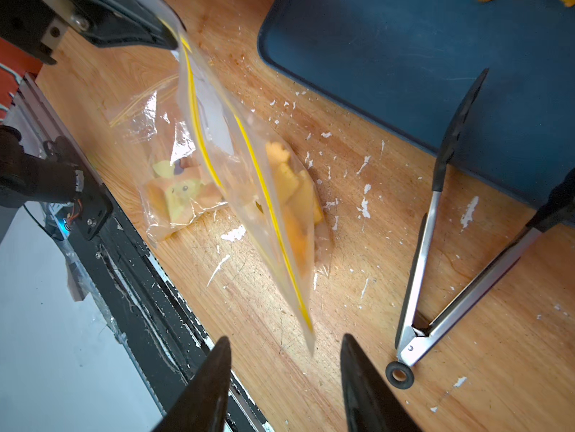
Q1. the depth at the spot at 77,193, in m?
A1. 0.396

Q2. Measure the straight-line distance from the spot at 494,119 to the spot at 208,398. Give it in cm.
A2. 28.2

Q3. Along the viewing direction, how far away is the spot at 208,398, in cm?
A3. 6.9

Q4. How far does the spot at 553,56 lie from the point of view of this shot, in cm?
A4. 20.1

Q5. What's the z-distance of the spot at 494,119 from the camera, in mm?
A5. 214

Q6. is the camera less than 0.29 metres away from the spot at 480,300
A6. yes

